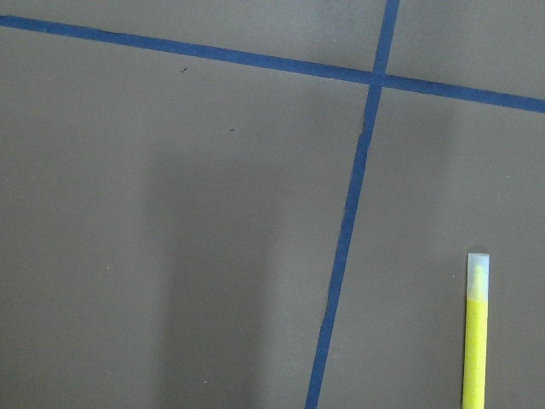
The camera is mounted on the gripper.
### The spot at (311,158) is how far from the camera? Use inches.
Close to 12.9 in.

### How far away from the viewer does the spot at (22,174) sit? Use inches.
Somewhere near 13.8 in.

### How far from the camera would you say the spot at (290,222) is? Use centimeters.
That's 33.1 cm.

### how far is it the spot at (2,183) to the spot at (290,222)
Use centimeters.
Just about 26.2 cm.

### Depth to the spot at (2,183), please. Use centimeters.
35.3 cm from the camera.

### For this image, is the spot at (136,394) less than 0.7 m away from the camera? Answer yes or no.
yes

